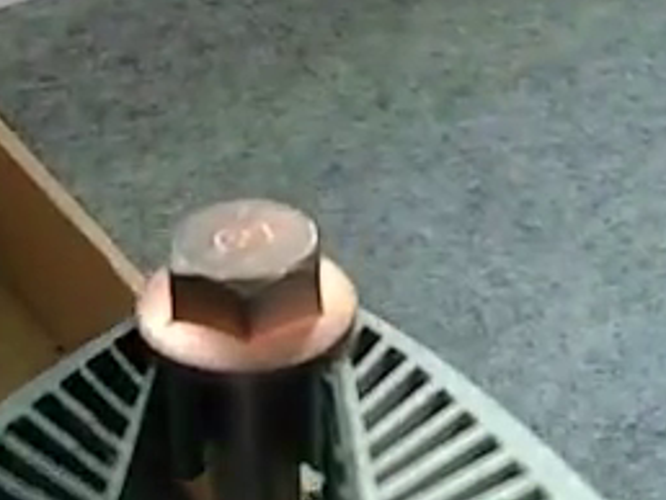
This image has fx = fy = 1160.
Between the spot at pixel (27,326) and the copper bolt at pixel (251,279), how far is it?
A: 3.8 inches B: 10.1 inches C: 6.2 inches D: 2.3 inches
B
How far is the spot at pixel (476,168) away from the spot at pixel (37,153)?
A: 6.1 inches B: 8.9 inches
A
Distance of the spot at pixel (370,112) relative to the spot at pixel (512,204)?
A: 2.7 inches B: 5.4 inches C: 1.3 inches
A
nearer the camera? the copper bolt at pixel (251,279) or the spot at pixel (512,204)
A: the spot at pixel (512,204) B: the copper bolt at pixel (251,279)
B
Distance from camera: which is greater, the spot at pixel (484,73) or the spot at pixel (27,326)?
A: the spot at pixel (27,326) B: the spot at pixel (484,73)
B
